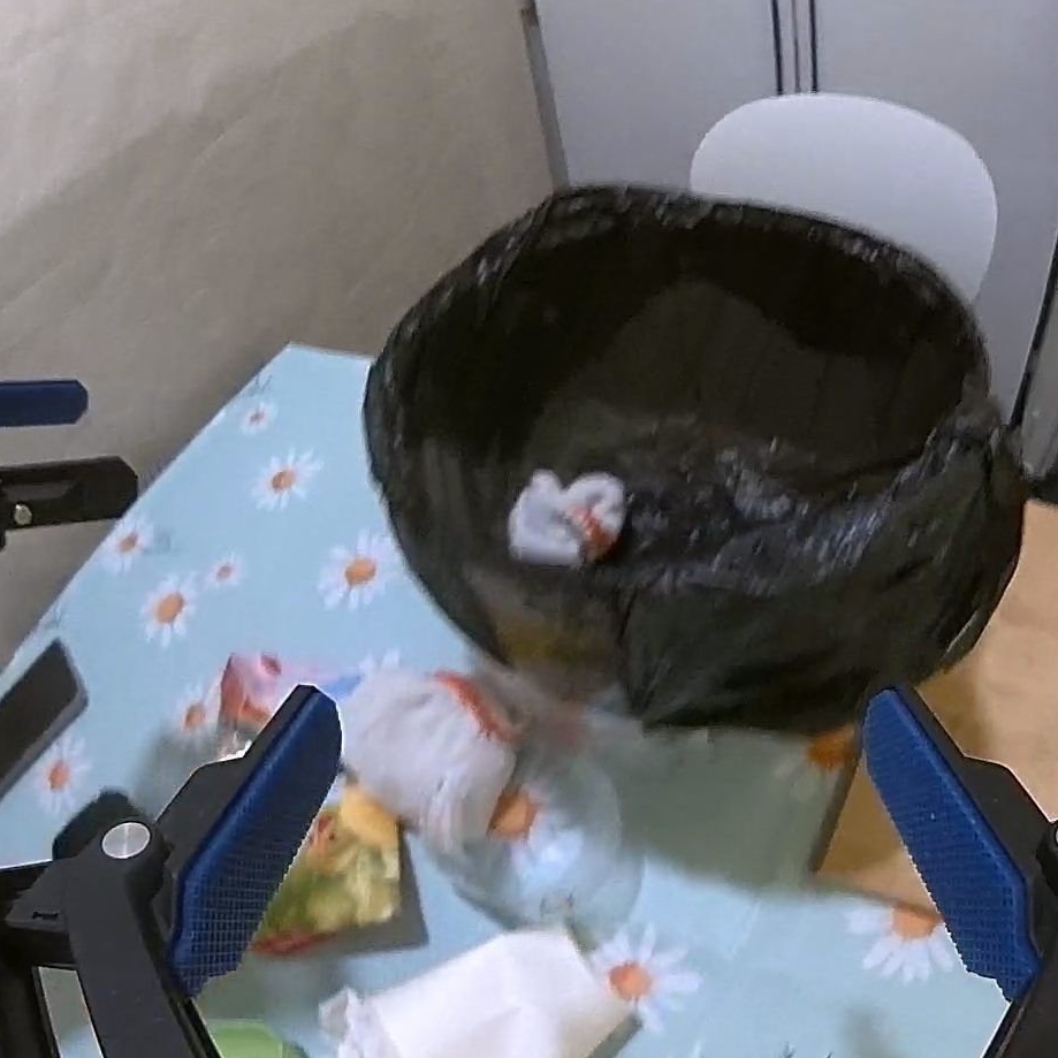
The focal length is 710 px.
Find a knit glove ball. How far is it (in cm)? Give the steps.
Pixel: (566, 518)
Edges: (509, 517), (623, 521)
Apparent size = sqrt((623 - 509)^2 + (521 - 517)^2) = 114 px
Actual size ≈ 6.1 cm
Depth = focal length * actual size / apparent size = 710 * 6.1 / 114 = 38.0 cm
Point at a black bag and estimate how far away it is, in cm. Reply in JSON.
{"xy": [710, 656], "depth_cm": 18.4}
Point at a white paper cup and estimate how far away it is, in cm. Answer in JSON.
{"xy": [503, 1013], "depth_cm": 22.1}
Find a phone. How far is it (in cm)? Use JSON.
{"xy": [20, 731], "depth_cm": 37.5}
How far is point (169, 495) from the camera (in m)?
0.53
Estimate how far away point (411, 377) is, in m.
0.28
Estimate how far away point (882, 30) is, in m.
0.90
